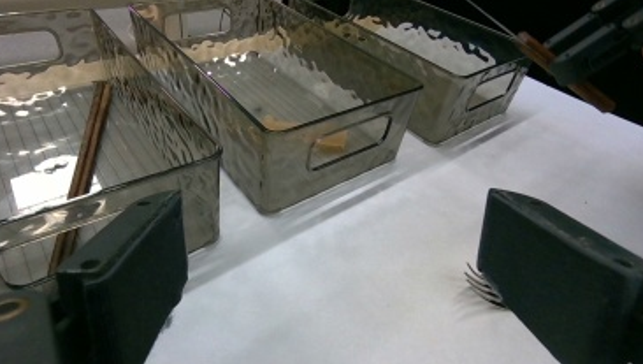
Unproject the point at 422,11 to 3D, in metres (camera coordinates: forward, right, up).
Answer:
(0.511, 0.133, 0.226)

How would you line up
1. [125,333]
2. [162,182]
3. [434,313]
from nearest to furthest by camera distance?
[125,333] < [162,182] < [434,313]

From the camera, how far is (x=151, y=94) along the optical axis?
27.9 cm

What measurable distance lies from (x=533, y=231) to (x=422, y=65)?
308 mm

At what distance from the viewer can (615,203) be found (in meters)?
0.36

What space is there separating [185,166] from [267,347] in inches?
4.32

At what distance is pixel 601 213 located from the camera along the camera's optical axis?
346 millimetres

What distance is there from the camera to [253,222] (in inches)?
10.93

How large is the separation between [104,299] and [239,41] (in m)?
0.46

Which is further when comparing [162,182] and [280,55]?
[280,55]

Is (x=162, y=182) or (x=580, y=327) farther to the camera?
(x=162, y=182)

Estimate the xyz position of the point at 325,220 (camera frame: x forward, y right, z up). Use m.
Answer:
(0.290, 0.003, -0.029)

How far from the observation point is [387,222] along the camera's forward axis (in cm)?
29.8

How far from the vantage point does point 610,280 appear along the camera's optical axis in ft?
0.21

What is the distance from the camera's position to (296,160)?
26.3 cm

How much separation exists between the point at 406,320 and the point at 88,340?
20.5 centimetres

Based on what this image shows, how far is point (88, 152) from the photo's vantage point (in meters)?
0.29

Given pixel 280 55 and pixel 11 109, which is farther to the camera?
pixel 280 55

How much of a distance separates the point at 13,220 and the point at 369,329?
190 millimetres

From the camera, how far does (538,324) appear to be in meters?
0.08

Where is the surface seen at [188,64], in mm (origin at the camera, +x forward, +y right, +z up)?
(295, -104, 93)

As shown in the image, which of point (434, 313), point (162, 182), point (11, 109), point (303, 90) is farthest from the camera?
point (303, 90)

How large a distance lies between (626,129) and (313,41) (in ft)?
1.30
